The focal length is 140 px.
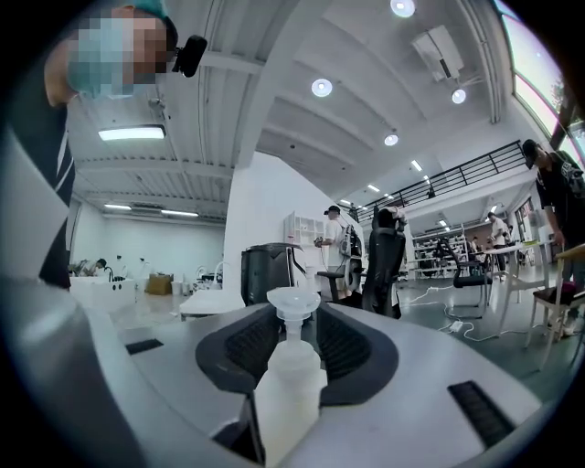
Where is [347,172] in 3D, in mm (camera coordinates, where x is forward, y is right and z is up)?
(6823, 2849, 3339)

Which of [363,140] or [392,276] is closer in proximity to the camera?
[392,276]

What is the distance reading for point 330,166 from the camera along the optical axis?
663.5 centimetres

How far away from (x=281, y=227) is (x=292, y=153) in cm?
452.3

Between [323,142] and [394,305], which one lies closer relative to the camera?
[394,305]

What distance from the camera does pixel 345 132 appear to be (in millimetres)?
4808

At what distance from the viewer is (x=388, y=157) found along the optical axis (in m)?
5.223

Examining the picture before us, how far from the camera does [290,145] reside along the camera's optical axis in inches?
213.14

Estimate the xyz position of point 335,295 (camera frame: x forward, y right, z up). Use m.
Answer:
(0.956, 0.298, -0.460)

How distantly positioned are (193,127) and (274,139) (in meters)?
4.368

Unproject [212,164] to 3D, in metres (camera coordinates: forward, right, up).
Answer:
(2.280, -1.599, 1.341)

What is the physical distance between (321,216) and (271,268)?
98.67 inches

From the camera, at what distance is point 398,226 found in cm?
83.6

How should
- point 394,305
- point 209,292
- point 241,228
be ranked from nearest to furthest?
point 394,305
point 209,292
point 241,228

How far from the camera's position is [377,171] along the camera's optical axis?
226.06 inches

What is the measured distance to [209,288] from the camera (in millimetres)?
1782

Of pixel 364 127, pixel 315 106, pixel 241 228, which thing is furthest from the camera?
pixel 364 127

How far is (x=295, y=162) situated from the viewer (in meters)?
6.396

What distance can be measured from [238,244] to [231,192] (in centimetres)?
81.9

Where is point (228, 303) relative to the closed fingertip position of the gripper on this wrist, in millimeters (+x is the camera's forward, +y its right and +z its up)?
(834, -503, -487)

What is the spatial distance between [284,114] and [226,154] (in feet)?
11.961

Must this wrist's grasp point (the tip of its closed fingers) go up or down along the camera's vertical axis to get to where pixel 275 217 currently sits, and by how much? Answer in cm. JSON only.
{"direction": "up", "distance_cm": 43.2}

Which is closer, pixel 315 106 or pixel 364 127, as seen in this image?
pixel 315 106

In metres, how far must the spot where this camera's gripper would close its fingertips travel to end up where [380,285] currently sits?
1.017

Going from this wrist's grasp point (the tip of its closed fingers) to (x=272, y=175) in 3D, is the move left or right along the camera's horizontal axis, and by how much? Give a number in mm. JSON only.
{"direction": "left", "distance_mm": 546}

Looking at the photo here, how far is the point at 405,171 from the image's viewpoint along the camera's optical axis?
5.336 meters

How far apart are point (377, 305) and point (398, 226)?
571 millimetres
